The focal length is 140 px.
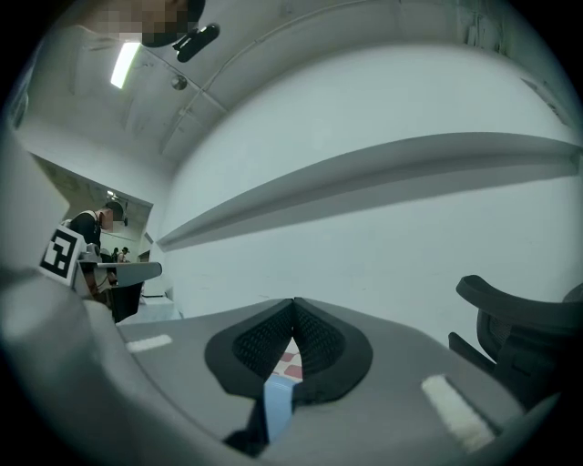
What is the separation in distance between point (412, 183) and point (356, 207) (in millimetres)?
250

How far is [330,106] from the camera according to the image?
1.673ft

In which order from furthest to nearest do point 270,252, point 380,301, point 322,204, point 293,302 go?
point 270,252 → point 322,204 → point 380,301 → point 293,302

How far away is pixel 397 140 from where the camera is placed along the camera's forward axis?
333 mm

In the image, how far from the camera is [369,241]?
46.3 cm

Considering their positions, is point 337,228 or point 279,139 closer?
point 337,228

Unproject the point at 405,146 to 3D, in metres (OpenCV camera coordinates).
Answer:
(0.384, -0.288, 0.346)

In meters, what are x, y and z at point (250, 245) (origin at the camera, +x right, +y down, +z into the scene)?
(-0.242, 0.085, 0.747)

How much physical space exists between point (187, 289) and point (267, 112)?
1628 millimetres

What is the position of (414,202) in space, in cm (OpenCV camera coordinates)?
(45.1, -10.3, 40.6)

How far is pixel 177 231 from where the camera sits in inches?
46.58

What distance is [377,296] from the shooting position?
1.310ft

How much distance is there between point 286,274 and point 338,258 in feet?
0.78

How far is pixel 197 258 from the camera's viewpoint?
1.04 meters

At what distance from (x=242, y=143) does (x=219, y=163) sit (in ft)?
0.81

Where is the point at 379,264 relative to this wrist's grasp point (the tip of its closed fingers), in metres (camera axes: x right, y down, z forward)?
(0.307, 0.067, 0.319)

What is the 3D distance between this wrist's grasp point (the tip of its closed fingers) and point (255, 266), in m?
0.63

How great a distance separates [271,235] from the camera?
68.6 cm

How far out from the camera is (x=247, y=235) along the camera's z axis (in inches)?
30.63

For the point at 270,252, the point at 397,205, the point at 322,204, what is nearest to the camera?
the point at 397,205

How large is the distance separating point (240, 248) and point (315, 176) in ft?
1.88

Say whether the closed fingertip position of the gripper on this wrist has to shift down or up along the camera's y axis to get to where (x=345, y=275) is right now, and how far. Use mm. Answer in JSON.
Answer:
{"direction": "down", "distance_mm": 114}

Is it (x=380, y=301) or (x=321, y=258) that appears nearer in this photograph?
(x=380, y=301)

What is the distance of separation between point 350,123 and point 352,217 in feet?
1.24

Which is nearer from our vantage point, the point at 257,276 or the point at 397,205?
the point at 397,205

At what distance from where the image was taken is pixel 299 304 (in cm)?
9.3

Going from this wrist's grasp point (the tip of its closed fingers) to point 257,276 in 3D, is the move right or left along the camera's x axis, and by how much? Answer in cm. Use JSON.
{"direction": "left", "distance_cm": 17.6}
